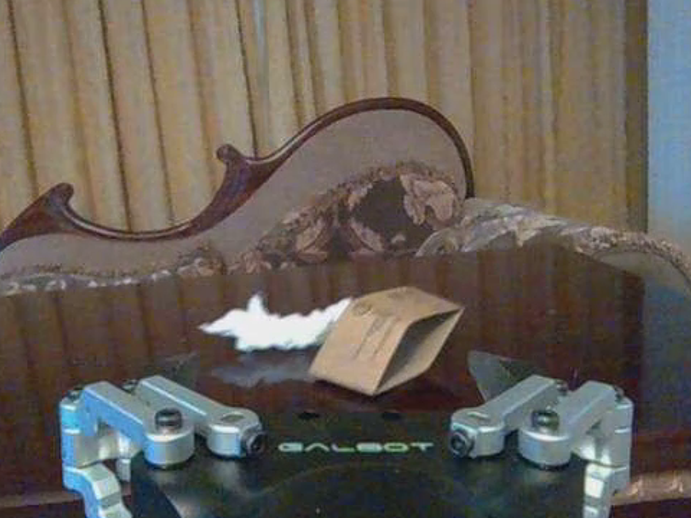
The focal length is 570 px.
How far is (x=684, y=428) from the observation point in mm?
316

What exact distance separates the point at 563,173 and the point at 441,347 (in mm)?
2329

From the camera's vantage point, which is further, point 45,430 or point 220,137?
point 220,137

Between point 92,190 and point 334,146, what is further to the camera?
point 92,190

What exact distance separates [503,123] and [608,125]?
0.466m

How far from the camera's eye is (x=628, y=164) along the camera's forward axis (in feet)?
8.295

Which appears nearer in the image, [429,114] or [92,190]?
[429,114]

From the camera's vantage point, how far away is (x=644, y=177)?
99.61 inches

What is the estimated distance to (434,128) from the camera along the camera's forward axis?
1.869 m

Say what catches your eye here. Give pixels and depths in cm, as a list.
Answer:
- white scrap [275, 323]: 45.4 cm

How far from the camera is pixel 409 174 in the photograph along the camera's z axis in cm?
163.9

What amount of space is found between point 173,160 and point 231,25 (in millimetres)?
599

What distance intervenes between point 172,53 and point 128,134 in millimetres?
375

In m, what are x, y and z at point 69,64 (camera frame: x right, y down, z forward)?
(-1.111, -0.788, 2.161)

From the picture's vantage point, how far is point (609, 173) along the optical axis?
8.329 feet

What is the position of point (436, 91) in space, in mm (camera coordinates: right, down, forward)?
(388, -716, 2397)

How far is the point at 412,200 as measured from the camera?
5.327 ft

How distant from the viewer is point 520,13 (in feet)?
7.764
